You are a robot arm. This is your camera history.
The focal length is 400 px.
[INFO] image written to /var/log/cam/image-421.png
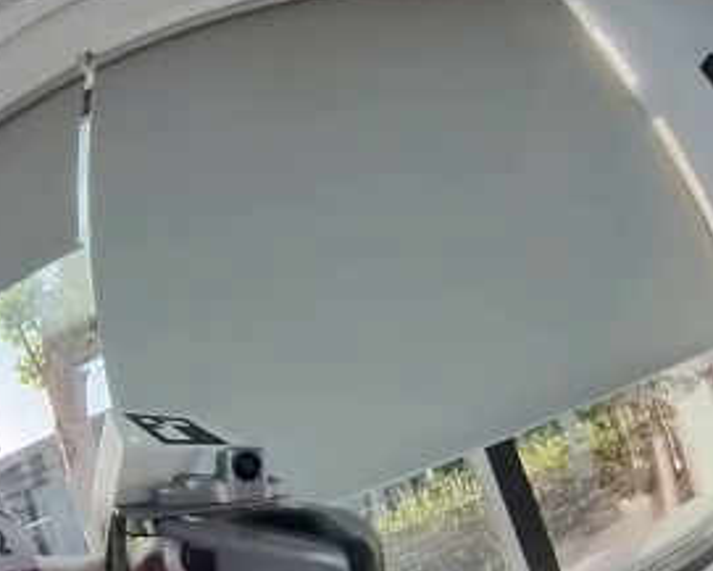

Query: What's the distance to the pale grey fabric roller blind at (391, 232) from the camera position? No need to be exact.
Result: 92 cm
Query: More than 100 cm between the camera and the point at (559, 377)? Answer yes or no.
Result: no
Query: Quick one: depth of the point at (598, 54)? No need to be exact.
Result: 121 cm
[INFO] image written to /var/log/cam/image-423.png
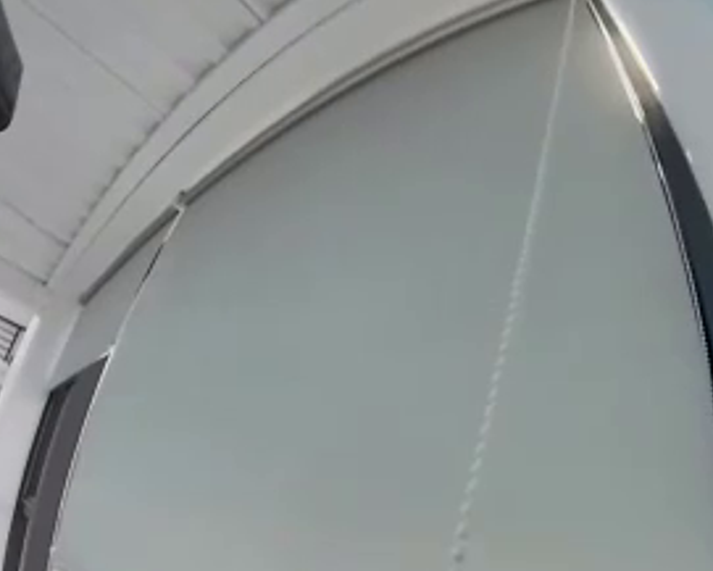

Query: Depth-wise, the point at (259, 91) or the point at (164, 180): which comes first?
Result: the point at (259, 91)
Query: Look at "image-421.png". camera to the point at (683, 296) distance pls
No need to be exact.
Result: 86 cm
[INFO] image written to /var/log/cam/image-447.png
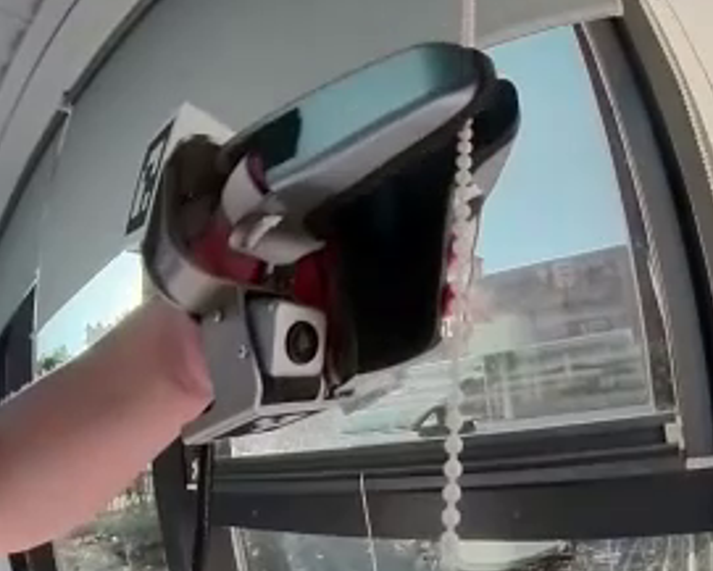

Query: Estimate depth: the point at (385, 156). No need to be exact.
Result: 13 cm
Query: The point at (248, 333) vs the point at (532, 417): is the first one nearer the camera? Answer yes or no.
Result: yes
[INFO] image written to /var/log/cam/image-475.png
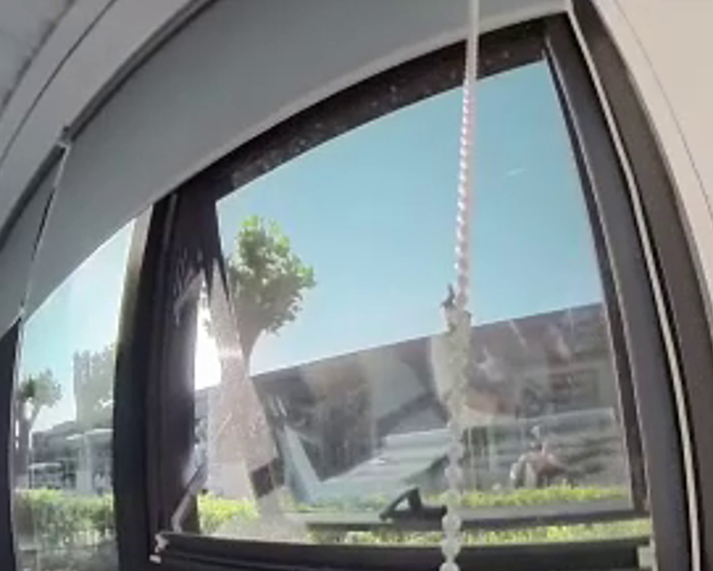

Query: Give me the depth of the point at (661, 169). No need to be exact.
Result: 33 cm
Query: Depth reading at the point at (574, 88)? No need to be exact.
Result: 45 cm
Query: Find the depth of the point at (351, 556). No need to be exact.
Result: 40 cm
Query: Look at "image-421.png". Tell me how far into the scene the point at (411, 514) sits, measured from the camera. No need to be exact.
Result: 79 cm
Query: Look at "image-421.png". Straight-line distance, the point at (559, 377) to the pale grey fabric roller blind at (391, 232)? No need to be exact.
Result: 50 cm
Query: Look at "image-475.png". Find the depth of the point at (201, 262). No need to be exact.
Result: 89 cm
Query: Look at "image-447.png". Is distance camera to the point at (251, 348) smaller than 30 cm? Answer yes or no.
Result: yes
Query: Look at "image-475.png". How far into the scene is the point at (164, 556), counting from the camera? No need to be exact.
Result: 60 cm
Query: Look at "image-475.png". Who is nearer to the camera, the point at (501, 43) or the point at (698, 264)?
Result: the point at (698, 264)
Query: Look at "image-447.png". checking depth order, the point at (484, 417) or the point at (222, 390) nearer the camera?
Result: the point at (222, 390)
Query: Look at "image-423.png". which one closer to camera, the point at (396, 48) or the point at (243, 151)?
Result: the point at (396, 48)
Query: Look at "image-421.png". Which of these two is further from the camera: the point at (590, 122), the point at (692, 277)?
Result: the point at (590, 122)
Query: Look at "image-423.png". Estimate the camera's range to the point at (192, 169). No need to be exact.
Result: 176 cm
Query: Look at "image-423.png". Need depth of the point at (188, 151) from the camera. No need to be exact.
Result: 172 cm
